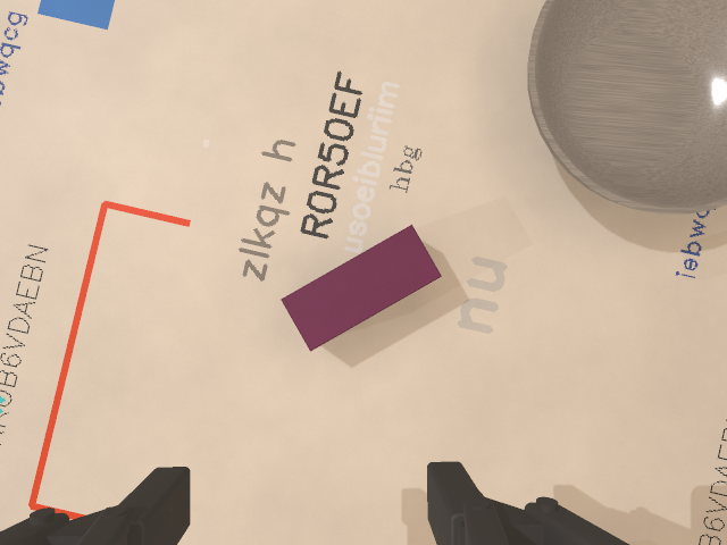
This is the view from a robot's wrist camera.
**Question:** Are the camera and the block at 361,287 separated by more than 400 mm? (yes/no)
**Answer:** no

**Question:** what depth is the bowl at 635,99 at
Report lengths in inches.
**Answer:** 10 in

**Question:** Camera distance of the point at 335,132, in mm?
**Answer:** 263 mm

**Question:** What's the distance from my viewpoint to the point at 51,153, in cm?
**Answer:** 26 cm

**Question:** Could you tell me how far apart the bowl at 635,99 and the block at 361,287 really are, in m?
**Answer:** 0.18 m

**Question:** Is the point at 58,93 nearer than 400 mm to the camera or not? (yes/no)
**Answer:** yes

